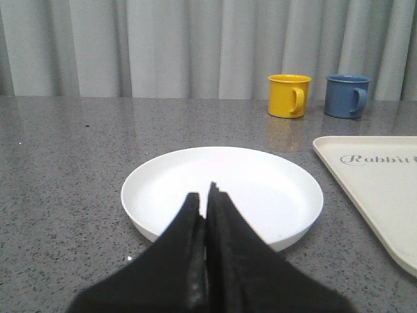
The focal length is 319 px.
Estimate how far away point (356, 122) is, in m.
0.56
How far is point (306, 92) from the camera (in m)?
0.57
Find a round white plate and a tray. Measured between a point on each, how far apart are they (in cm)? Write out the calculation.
Round white plate: at (260, 189), depth ≈ 33.2 cm
Tray: at (378, 176), depth ≈ 35.2 cm
Offset across the image ≈ 13.1 cm
Depth offset = 35.2 − 33.2 = 2.0 cm
Distance = √(offset across the image² + depth offset²) = √(13.1² + 2.0²) = 13.3 cm
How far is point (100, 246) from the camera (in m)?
0.25
